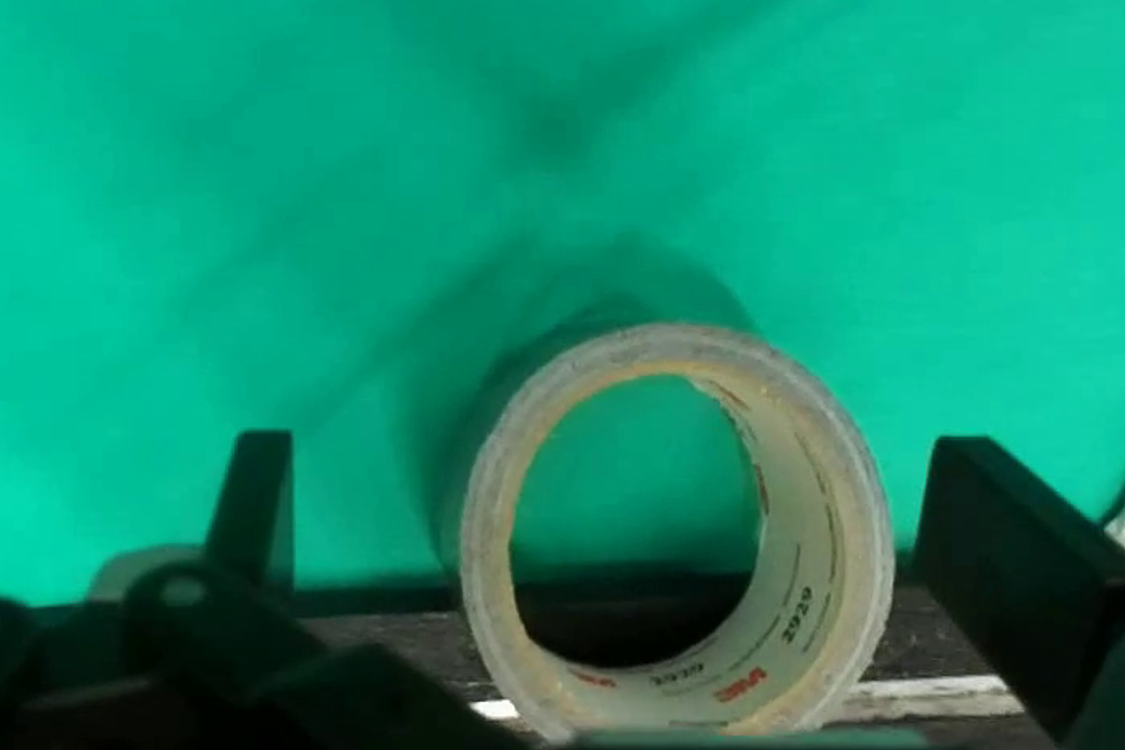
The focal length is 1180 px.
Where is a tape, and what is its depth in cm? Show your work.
Position in the image: (775, 667)
Edge pixels: (456, 536), (890, 522)
Apparent size = √((890 - 456)² + (536 - 522)²) = 434 px
Physical size ≈ 9.4 cm
Depth = focal length · physical size / apparent size = 1180 · 9.4 / 434 = 25.6 cm
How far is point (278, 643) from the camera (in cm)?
10.6
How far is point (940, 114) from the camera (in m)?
0.29
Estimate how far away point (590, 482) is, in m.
0.31
